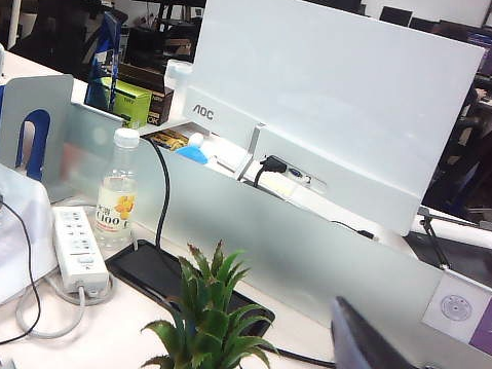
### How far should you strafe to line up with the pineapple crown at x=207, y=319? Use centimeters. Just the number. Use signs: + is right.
1.6

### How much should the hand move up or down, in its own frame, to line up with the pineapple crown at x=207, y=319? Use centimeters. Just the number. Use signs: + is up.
-20.3

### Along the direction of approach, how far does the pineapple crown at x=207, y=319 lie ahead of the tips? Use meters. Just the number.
0.142

